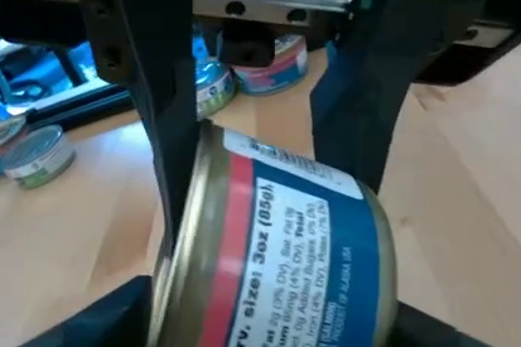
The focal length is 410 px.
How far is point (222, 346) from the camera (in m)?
0.072
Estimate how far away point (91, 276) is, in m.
0.320
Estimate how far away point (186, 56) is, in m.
0.105
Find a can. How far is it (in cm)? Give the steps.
Position in the image: (261, 81)
Opposite edges: (241, 90), (306, 48)
Span in the image = sqrt((306 - 241)^2 + (90 - 48)^2) = 77 px
Actual span: about 7.7 cm
Depth = focal length * actual span / span in the image = 410 * 7.7 / 77 = 41.0 cm
